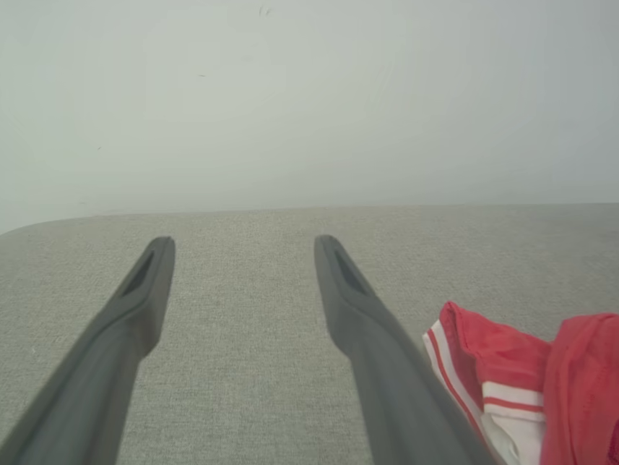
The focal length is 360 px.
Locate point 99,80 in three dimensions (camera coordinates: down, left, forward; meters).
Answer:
(-0.262, 0.358, 0.549)

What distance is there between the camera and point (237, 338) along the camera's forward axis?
0.895ft

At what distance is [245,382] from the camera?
9.46 inches

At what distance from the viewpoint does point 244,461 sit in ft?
0.65

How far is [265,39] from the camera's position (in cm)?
55.3

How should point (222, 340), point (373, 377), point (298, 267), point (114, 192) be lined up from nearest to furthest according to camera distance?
1. point (373, 377)
2. point (222, 340)
3. point (298, 267)
4. point (114, 192)

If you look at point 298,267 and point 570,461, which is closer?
point 570,461

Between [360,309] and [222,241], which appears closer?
[360,309]

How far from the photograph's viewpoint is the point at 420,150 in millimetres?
681

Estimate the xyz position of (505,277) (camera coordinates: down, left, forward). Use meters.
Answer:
(0.041, -0.180, 0.353)

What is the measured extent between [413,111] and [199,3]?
39.9cm

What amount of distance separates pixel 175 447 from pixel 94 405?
0.17m

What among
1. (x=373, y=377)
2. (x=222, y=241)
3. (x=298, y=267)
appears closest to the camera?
(x=373, y=377)

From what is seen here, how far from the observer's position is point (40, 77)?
53.3 cm

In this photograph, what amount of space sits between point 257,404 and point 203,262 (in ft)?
0.57

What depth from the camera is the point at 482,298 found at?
1.065 feet

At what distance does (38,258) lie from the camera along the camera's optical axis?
0.36m

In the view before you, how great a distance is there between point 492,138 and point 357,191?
0.26 metres

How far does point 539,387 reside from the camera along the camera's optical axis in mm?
210

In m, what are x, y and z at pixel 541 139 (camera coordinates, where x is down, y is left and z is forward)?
(-0.172, -0.426, 0.698)

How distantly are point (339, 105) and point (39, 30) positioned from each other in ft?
1.69

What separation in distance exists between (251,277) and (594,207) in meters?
0.48

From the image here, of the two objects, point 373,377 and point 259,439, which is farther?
point 259,439
